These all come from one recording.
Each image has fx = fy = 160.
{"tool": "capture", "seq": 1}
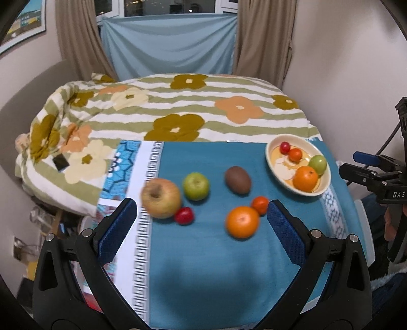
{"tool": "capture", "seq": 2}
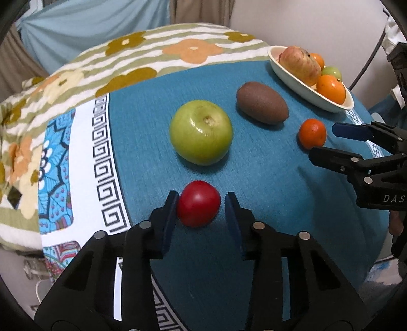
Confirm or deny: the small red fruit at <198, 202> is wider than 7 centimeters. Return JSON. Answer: {"estimate": false}
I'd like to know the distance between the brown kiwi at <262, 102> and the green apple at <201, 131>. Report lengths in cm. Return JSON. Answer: {"estimate_cm": 8.4}
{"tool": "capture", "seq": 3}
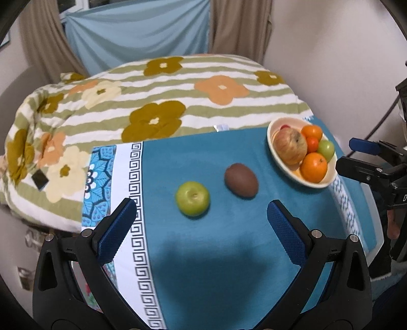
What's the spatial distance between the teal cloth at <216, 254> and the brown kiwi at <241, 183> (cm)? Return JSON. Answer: {"estimate_cm": 11.9}
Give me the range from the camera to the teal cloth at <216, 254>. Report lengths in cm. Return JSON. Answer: {"estimate_cm": 20.5}
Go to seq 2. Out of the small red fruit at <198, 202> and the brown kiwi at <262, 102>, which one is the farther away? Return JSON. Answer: {"estimate": "brown kiwi"}
